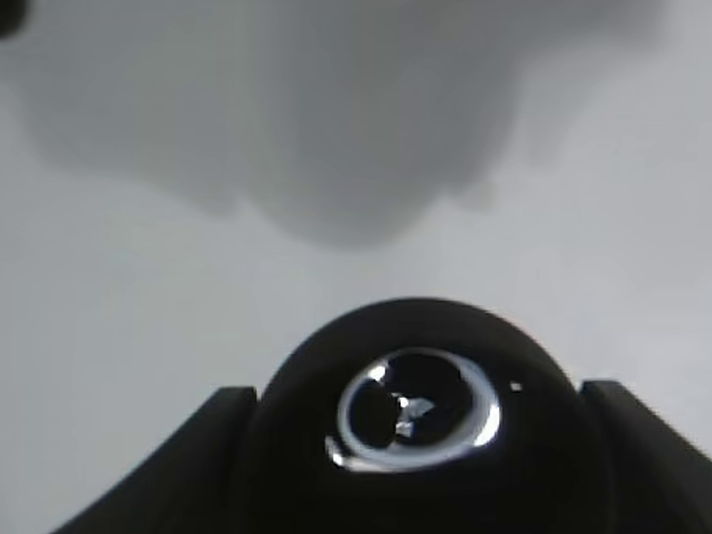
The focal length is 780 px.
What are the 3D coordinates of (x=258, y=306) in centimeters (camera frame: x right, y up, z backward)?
(-3.0, -1.2, -24.8)

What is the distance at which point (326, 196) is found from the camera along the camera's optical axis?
0.24m

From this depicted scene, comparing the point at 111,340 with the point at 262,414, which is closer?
the point at 262,414

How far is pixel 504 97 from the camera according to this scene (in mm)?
232

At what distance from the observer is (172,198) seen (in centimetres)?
24.0

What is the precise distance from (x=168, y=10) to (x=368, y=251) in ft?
0.30

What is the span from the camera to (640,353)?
25.1 centimetres

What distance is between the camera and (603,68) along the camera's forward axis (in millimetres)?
230

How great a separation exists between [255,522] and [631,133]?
0.19m

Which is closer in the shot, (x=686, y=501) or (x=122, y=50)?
(x=686, y=501)

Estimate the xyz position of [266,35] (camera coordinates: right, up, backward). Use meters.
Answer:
(-0.026, 0.068, -0.228)

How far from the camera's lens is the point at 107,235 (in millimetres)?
242

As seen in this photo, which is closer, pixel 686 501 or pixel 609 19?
pixel 686 501

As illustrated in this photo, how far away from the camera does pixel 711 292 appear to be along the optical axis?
0.25 meters

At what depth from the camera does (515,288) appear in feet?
0.81

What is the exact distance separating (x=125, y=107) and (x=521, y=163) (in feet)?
0.39

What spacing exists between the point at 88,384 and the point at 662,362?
7.20 inches

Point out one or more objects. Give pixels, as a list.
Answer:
- teacup [421, 484]
